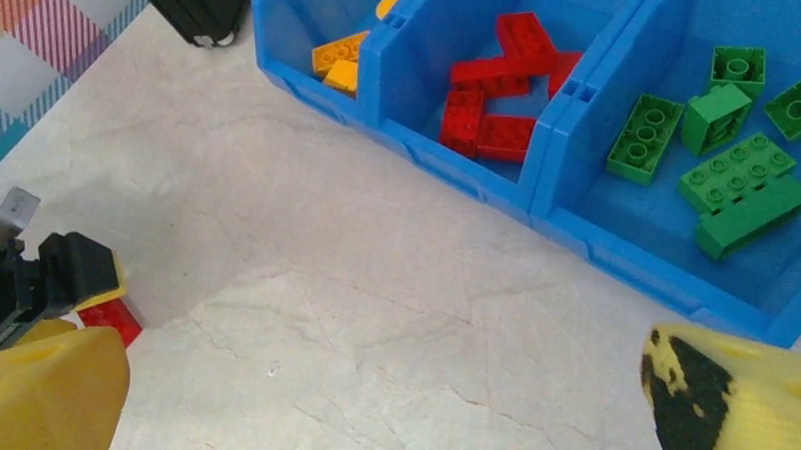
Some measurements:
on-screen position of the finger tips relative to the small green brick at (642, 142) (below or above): below
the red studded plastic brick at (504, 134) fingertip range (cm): 36
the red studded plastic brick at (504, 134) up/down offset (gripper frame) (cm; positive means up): -10
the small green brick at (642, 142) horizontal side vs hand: right
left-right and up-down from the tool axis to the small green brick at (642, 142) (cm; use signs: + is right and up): [19, -9]
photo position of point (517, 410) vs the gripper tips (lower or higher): lower
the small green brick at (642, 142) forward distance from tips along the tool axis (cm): 28
